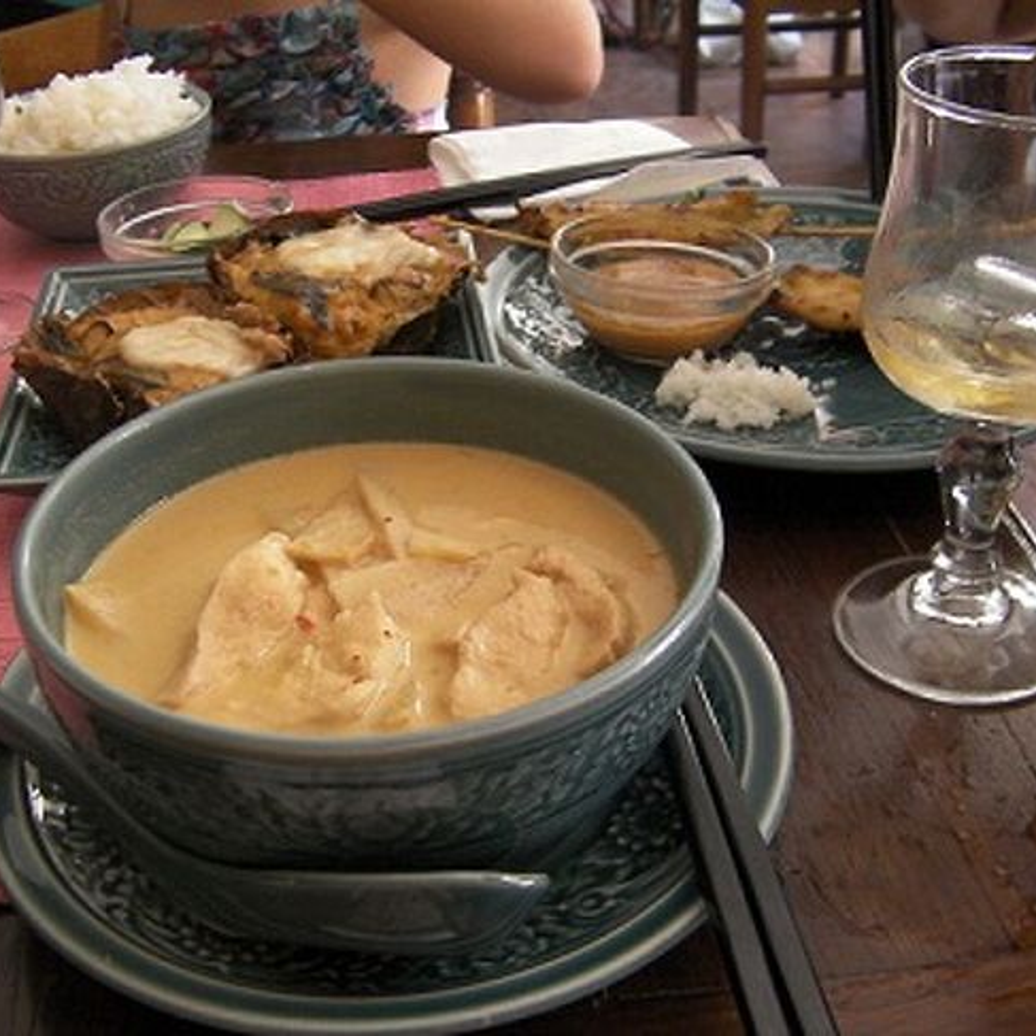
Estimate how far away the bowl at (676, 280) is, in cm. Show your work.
Edges: (548, 269), (772, 288)
Actual size: about 8.4 cm
Apparent size = sqrt((772 - 548)^2 + (288 - 269)^2) = 225 px
Focal length: about 1520 px
Distance from the camera = focal length * actual size / apparent size = 1520 * 8.4 / 225 = 56.7 cm
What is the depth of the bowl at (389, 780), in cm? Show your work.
Edges: (12, 593), (717, 593)
Actual size: about 17.5 cm
Apparent size = 717 - 12 = 705 px
Distance from the camera = focal length * actual size / apparent size = 1520 * 17.5 / 705 = 37.7 cm
